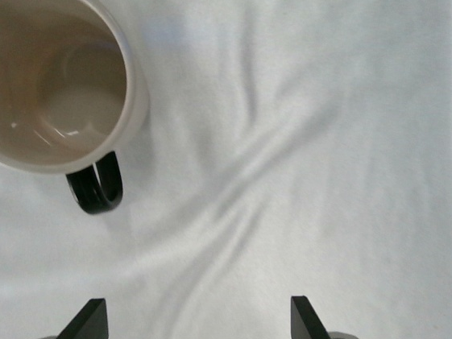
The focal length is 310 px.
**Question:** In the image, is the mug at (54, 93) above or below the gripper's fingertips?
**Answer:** In the image, the mug at (54, 93) is above the gripper's fingertips.

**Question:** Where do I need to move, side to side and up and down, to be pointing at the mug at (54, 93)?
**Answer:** Correction is 11.0 centimetres to the left and 12.1 centimetres up.

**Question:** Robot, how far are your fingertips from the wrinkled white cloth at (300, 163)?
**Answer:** approx 14.4 centimetres

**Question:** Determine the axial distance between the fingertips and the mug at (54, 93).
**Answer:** It's 7.8 centimetres.

